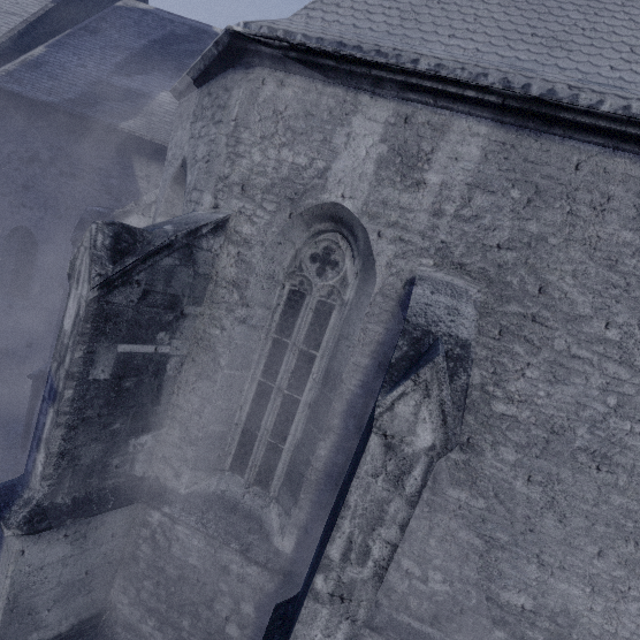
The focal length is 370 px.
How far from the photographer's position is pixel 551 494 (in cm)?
355

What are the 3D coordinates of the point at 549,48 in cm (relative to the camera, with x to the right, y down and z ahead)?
(238, -280, 393)

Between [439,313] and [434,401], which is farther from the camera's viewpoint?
[439,313]

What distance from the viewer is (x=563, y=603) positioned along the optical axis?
3.57 meters

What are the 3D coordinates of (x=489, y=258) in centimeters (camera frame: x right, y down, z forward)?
(164, -59, 360)

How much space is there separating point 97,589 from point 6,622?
0.93m

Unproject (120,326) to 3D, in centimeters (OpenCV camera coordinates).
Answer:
(-201, 7, 368)

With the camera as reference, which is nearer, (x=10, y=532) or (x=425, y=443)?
(x=425, y=443)

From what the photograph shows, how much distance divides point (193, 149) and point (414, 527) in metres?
5.30

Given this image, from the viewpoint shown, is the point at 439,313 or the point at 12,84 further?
the point at 12,84

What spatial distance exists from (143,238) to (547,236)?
3.93 meters

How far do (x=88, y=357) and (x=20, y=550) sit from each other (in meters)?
2.09

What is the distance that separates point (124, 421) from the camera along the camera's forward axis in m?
4.08

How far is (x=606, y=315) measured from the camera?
3.38 m

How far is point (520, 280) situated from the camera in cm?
354

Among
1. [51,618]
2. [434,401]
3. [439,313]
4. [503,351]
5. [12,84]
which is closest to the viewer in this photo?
[434,401]

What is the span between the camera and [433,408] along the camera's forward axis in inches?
104

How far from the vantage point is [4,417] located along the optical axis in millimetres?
8570

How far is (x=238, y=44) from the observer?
13.0 ft

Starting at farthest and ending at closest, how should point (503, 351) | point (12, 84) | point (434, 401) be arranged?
point (12, 84) > point (503, 351) > point (434, 401)

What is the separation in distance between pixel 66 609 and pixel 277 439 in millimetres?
3214

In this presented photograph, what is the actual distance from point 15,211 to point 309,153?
9.64 m

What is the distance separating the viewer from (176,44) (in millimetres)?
11270
